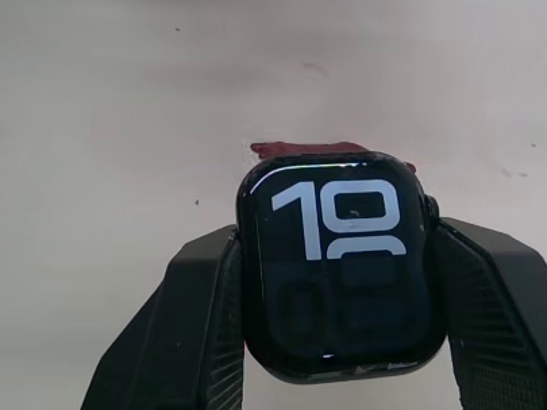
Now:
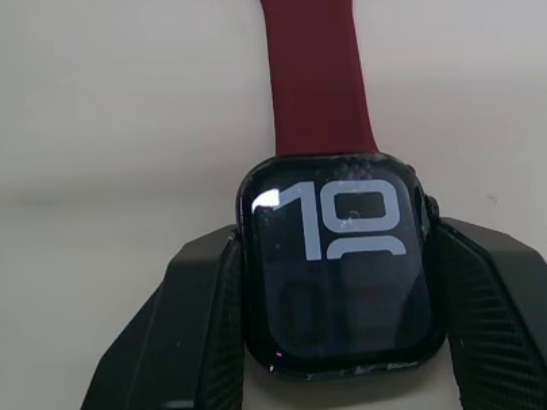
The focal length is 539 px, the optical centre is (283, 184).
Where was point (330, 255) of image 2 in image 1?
moved
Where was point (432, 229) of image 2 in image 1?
on the gripper
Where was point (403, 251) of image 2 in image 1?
moved
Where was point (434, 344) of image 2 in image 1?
on the gripper
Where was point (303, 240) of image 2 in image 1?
moved
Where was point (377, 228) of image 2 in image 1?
moved
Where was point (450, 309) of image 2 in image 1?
on the gripper
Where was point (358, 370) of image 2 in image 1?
on the gripper
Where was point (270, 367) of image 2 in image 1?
on the gripper
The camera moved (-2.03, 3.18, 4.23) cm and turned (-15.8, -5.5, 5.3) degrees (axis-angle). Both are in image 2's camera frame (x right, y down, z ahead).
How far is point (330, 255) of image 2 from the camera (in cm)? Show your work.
Match in image 1: it moved, so can't triangulate
Depth by eye ≈ 9.0 cm
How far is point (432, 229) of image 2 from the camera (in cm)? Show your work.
Match in image 1: it moves with the camera, so can't triangulate
Depth by eye ≈ 9.5 cm
